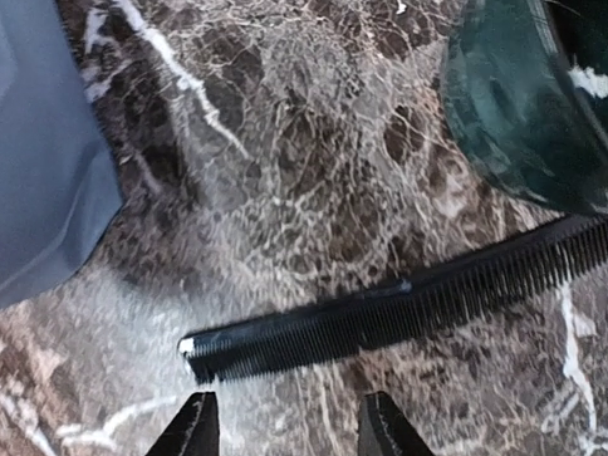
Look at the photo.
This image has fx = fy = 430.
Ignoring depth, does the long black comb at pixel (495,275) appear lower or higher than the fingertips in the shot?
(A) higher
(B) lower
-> (A) higher
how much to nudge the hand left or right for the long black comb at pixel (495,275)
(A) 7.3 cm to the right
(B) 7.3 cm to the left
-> (A) 7.3 cm to the right
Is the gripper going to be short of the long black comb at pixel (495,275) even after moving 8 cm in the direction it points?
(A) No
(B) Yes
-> (A) No
